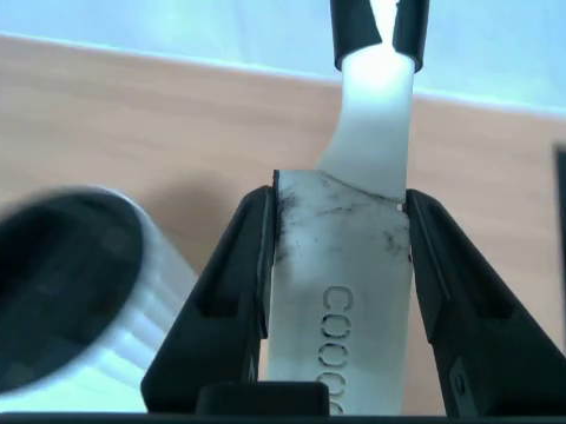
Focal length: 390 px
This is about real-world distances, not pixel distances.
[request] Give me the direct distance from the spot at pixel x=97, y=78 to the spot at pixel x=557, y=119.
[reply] 82.9 cm
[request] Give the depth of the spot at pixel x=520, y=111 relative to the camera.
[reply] 54.7 cm
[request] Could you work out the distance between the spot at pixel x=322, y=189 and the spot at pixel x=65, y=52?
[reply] 90.4 cm
